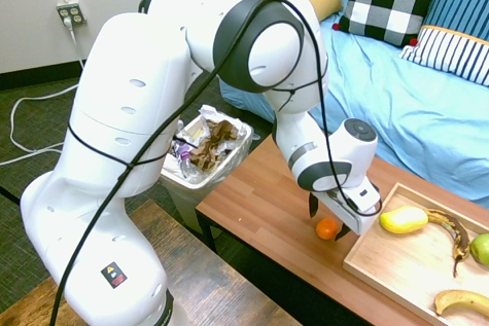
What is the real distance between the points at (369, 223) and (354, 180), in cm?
12.0
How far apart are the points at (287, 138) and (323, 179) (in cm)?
11.6
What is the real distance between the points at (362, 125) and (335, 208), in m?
0.24
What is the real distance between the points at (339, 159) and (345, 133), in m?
0.05
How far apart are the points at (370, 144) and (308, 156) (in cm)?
12.2
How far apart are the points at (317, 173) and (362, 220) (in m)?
0.20
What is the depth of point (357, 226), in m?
0.94
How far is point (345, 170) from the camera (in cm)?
79.8
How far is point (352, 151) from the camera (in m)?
0.80
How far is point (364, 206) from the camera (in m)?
0.88
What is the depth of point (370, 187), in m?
0.91
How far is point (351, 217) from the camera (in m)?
0.94
